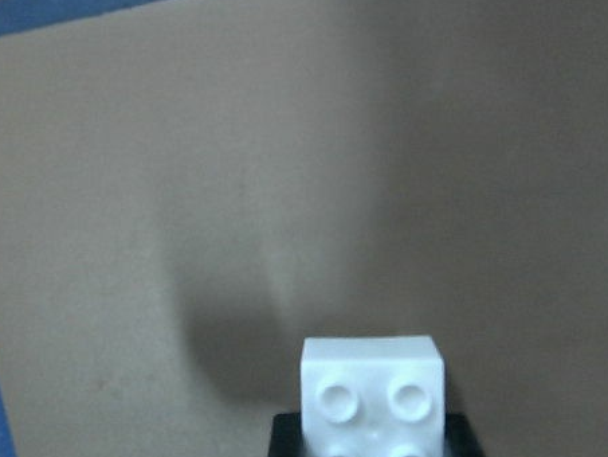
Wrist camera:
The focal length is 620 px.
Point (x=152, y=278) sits 18 centimetres from the camera.
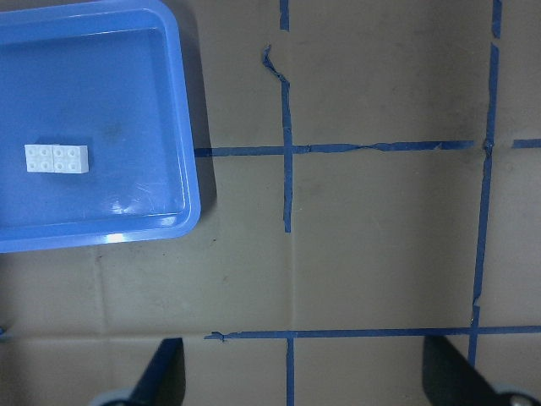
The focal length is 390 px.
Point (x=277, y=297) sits 50 centimetres from the camera.
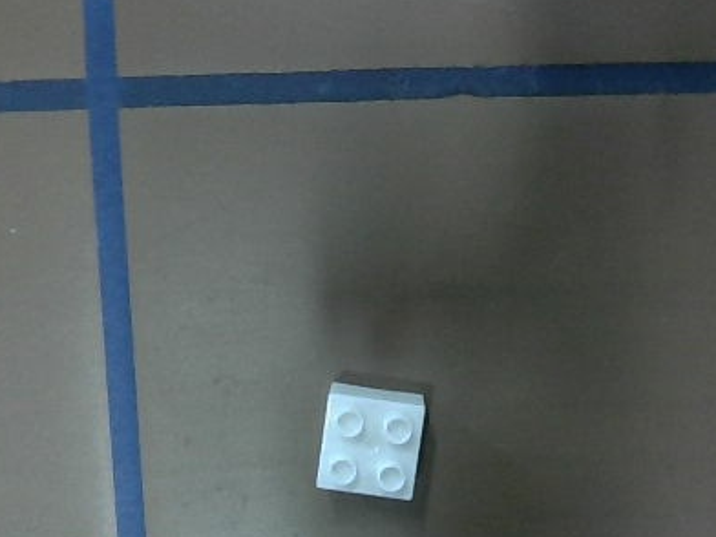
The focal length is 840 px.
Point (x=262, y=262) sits 29 centimetres from the camera.
